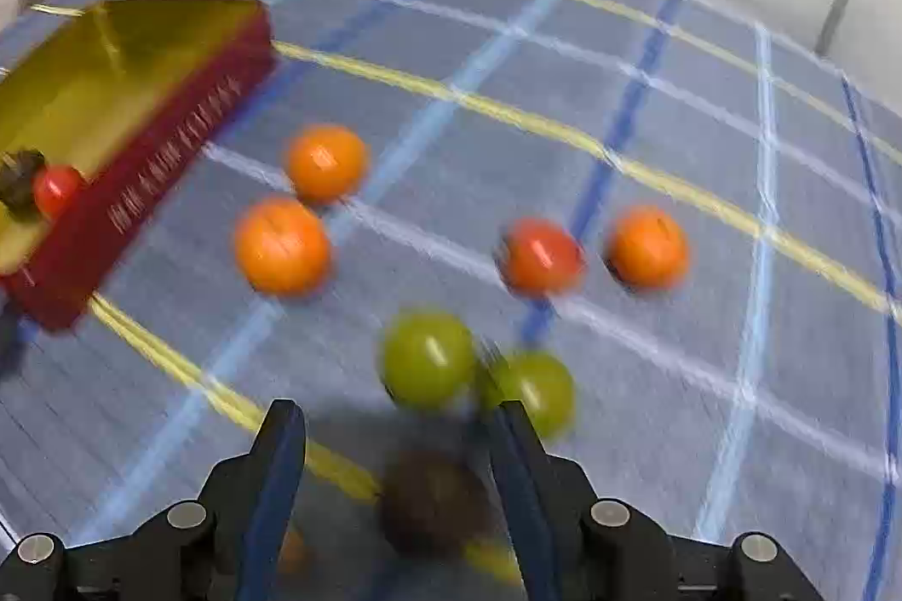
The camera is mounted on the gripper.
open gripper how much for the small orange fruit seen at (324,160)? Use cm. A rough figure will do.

4 cm, roughly.

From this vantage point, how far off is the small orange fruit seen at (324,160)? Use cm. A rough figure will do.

It's 24 cm away.

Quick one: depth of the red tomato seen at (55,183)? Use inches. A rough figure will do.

Its depth is about 9 in.

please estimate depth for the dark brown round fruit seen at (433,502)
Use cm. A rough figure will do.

Somewhere near 15 cm.

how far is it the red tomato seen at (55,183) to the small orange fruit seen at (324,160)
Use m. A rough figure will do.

They're about 0.15 m apart.

